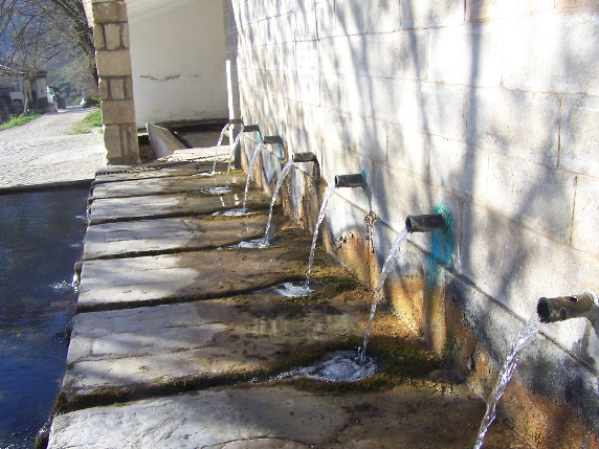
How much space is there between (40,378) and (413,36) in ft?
8.55

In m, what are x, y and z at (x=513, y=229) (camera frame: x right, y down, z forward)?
(0.75, 0.02, 2.21)

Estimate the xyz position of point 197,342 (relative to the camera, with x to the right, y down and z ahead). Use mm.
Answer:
(-505, 587, 3137)

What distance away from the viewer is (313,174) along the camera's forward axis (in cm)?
476

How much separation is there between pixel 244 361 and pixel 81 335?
94 centimetres

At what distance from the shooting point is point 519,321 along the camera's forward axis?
2.22 meters

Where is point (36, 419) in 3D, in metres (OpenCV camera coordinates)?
(-1.25, 0.92, 3.02)

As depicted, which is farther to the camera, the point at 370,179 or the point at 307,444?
the point at 370,179

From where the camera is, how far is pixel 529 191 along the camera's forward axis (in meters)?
2.10

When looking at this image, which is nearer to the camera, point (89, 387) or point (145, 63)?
point (89, 387)

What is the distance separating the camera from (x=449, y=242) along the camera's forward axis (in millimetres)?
2707

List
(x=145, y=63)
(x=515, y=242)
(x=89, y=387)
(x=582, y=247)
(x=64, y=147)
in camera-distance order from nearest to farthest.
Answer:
(x=582, y=247)
(x=515, y=242)
(x=89, y=387)
(x=145, y=63)
(x=64, y=147)

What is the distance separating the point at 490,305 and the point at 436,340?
0.53m

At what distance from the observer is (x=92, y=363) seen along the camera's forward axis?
295 centimetres

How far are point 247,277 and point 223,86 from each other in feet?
28.4

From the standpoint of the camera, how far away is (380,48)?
3264 millimetres

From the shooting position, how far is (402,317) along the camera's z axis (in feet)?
10.7

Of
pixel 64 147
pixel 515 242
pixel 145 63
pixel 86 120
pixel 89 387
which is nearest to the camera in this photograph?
pixel 515 242

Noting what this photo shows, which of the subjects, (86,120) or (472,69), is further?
(86,120)

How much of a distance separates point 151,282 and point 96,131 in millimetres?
14744

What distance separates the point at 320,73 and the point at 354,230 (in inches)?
45.3

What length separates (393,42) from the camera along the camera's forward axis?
122 inches

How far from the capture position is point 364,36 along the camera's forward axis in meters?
3.47
